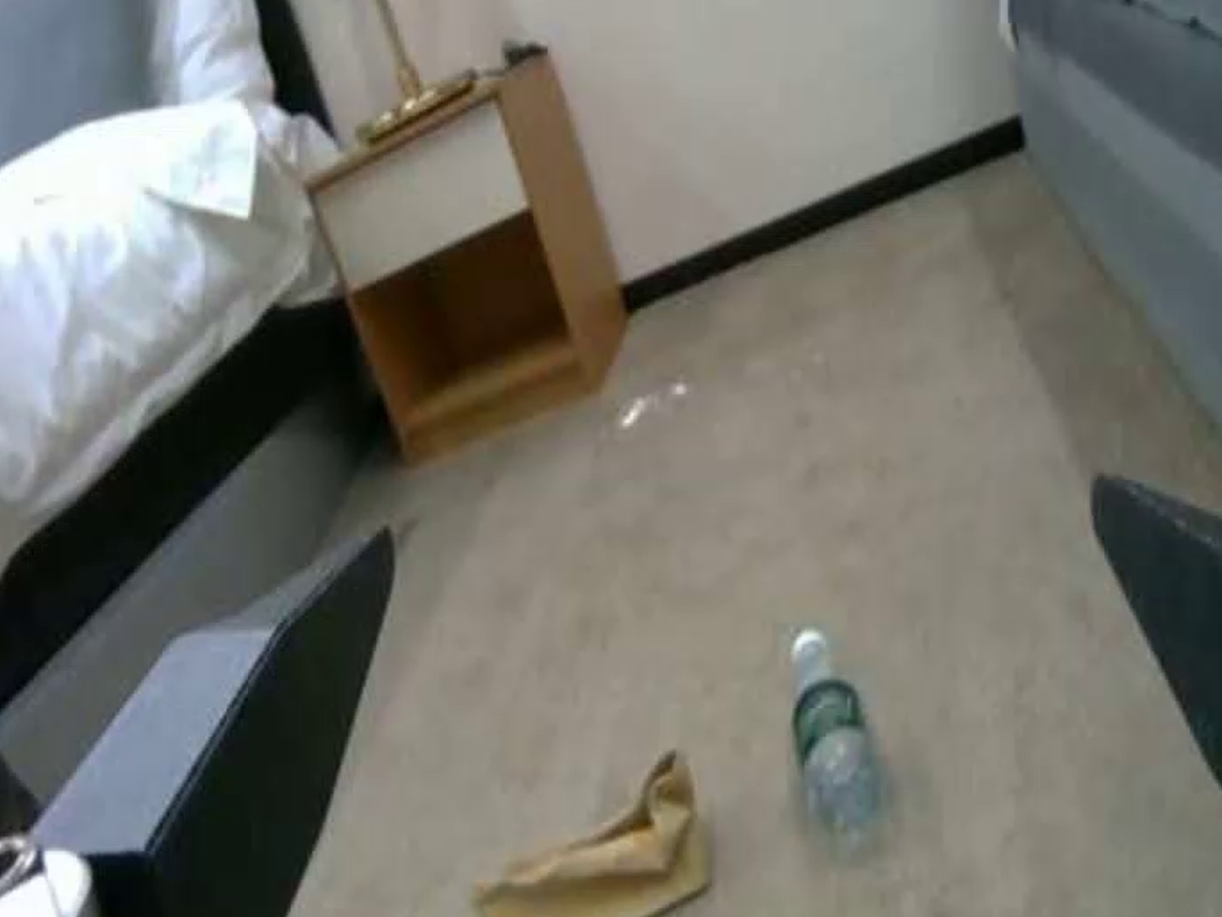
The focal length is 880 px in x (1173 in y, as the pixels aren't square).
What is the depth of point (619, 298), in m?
1.814
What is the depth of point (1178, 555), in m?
0.105
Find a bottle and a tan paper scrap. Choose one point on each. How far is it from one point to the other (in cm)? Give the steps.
Bottle: pixel (833, 730), depth ≈ 63.2 cm
Tan paper scrap: pixel (598, 873), depth ≈ 66.0 cm
Offset in the image plane ≈ 19.3 cm
Depth offset = 66.0 - 63.2 = 2.8 cm
Straight-line distance = √(offset in the image plane² + depth offset²) = √(19.3² + 2.8²) = 19.5 cm
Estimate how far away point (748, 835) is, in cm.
68.4
